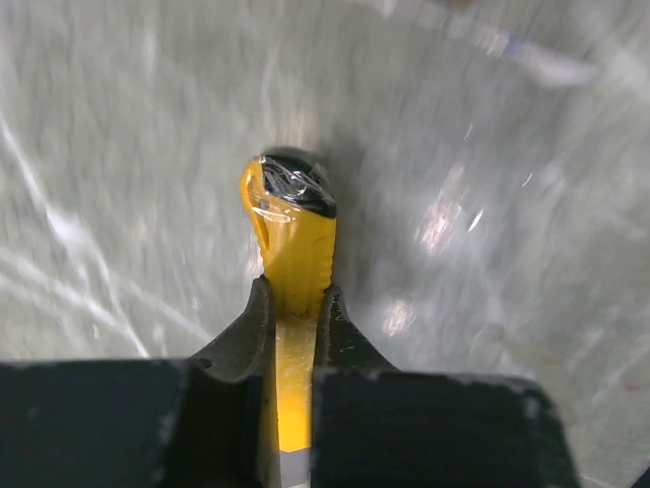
<question>From this vantage point, how far off is the yellow utility knife at (295, 219)?
(A) 127 millimetres
(B) 60 millimetres</question>
<answer>A</answer>
<question>What distance separates the surface at (79, 38) from the camera?
(A) 134 millimetres
(B) 81 millimetres</question>
<answer>A</answer>
<question>between the surface at (600, 41) and the surface at (376, 363) which is further from camera
(A) the surface at (376, 363)
(B) the surface at (600, 41)</question>
<answer>B</answer>
<question>So which is further, the surface at (531, 146) or the surface at (172, 292)?
(A) the surface at (172, 292)
(B) the surface at (531, 146)</question>
<answer>A</answer>
<question>How far does the camera sit from the surface at (359, 326)?
(A) 76 millimetres
(B) 160 millimetres</question>
<answer>B</answer>
<question>Find the depth of the surface at (483, 257).
(A) 145 millimetres
(B) 33 millimetres
(C) 69 millimetres</question>
<answer>A</answer>
<question>In three-dimensional space, how far apart are the yellow utility knife at (295, 219) and the surface at (483, 257)?
(A) 35 millimetres
(B) 17 millimetres
(C) 72 millimetres</question>
<answer>C</answer>
